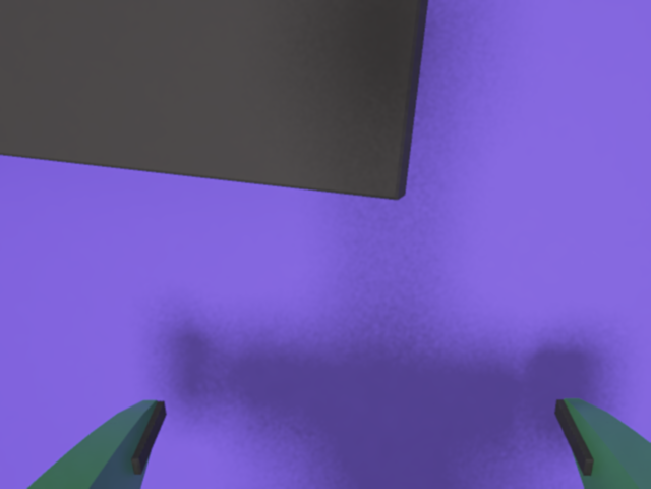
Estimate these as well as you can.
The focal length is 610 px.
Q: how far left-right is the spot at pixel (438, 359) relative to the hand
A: Centering the tool tip on the spot at pixel (438, 359) calls for a sideways translation of 25 mm right.
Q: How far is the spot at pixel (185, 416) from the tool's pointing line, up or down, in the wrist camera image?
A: Relative to where the jaws point in the wrist view, the spot at pixel (185, 416) is 35 mm down.
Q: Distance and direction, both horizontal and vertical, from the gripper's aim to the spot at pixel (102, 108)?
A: Aiming the tool tip at the spot at pixel (102, 108) without moving forward requires 69 mm left and 65 mm up.
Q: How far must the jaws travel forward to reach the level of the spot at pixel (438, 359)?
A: The along-axis distance from the fingertips to the spot at pixel (438, 359) works out to 32 mm.
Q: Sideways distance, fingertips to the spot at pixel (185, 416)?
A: Seen from the wrist camera, the spot at pixel (185, 416) is offset from the fingertips by 56 mm left.
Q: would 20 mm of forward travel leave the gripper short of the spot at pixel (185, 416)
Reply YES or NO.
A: YES
